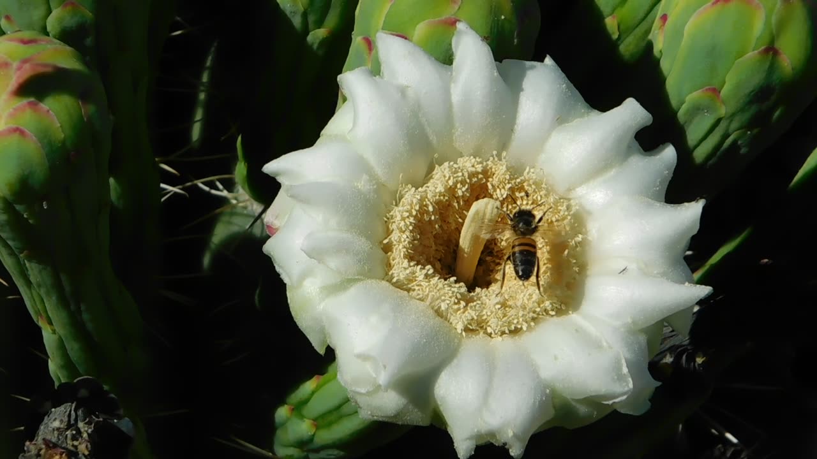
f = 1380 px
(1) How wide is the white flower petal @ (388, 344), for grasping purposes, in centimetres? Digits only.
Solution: 2.0
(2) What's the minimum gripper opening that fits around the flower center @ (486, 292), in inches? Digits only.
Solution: 1.2
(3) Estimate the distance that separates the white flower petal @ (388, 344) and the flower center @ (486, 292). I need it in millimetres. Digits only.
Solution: 30
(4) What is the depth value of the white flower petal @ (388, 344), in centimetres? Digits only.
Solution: 18.7
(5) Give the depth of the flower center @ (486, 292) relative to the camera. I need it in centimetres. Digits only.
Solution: 21.2
